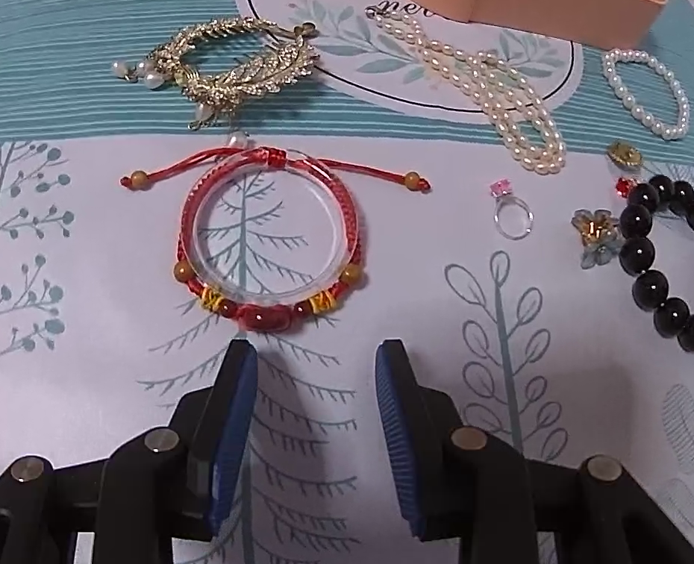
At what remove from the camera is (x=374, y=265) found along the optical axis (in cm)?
15.4

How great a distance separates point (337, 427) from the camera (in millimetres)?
133

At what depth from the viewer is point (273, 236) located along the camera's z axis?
0.15 m

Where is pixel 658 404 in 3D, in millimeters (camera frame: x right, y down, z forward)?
(124, 52, 148)

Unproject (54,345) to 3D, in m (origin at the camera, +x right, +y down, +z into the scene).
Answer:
(-0.095, 0.024, 0.128)

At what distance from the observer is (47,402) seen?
12.1 cm

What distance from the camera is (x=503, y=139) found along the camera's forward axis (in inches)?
7.21

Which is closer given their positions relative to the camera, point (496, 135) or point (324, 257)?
point (324, 257)

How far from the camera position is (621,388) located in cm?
14.9

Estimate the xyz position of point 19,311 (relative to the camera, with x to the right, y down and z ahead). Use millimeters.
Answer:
(-112, 14, 129)

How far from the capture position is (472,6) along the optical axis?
0.20 meters

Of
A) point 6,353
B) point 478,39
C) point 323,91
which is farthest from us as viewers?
point 478,39

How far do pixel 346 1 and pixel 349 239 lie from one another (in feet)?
0.47

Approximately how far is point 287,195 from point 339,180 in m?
0.02

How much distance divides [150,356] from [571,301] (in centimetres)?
14.8

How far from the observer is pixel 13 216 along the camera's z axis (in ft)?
0.46

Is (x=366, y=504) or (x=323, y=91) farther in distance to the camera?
(x=323, y=91)

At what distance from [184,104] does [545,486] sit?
0.18m

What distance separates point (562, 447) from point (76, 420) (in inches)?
6.23

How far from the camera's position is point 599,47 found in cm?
22.8

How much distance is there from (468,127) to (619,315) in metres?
0.10

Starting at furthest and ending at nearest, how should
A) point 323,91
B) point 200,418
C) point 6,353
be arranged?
point 323,91
point 6,353
point 200,418

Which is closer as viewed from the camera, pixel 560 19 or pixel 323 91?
pixel 323 91
